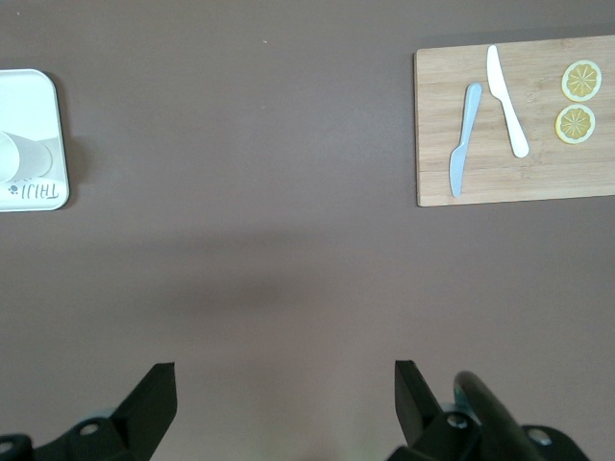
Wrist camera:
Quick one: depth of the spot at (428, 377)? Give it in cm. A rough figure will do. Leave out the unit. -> 64
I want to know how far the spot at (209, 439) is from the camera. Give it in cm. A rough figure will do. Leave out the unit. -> 67
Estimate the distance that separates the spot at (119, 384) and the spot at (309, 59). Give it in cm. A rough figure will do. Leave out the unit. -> 65
